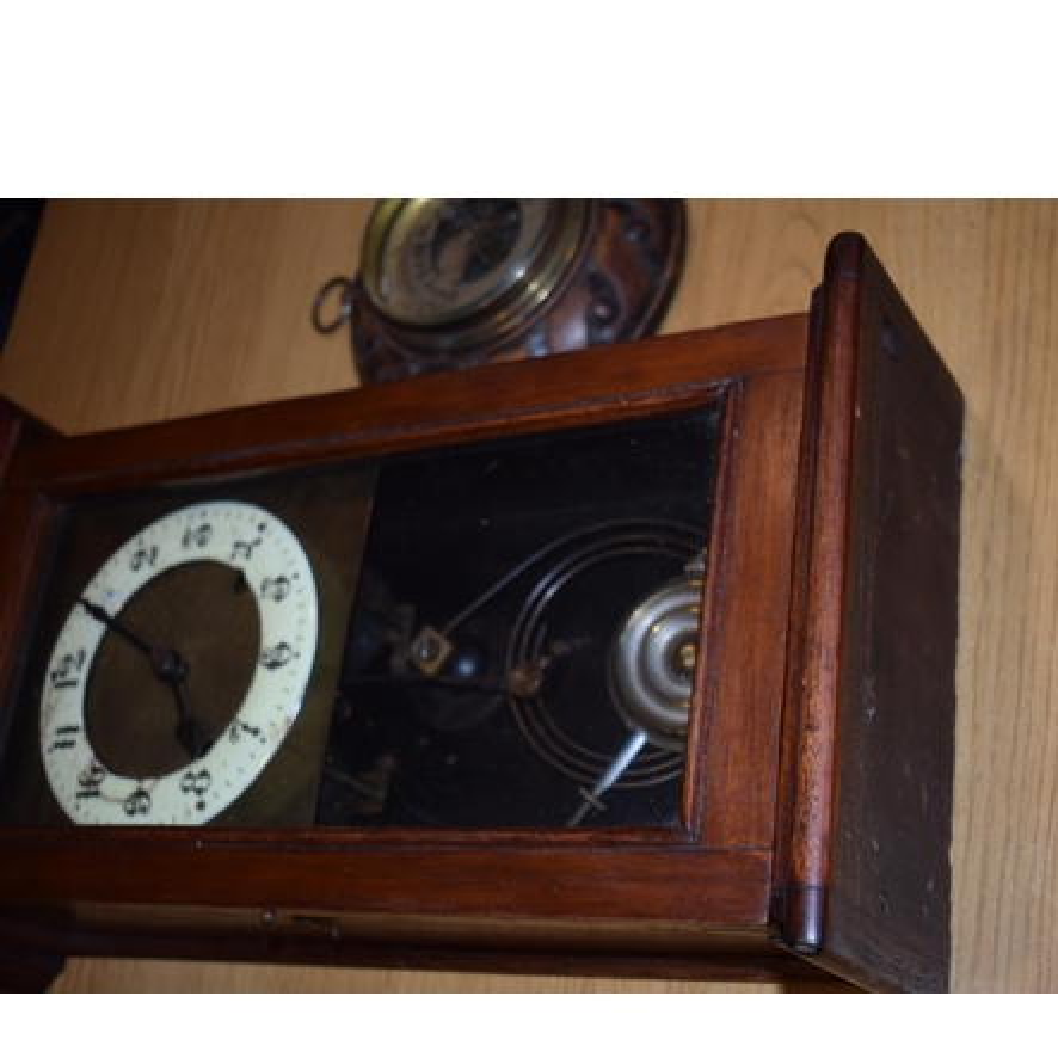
Could you tell me how far apart the white ceramic dial seen at [259, 703] and the gong coil seen at [624, 653] really are? No need to be exact. Say it as you would aloud. -> sixteen centimetres
Give me the longest visible dimension of the white ceramic dial seen at [259, 703]. No need to be exact. Say it as you would aloud. -> sixteen centimetres
hmm, the gong coil or the wooden moulding trim seen at [820, 598], which one is actually larger -> the wooden moulding trim
Which has the lower depth value, the gong coil or the wooden moulding trim seen at [820, 598]? -> the wooden moulding trim
From this vantage point, how far off is the white ceramic dial seen at [259, 703]? No need to be exact. Say it as you would aloud. -> one hundred four centimetres
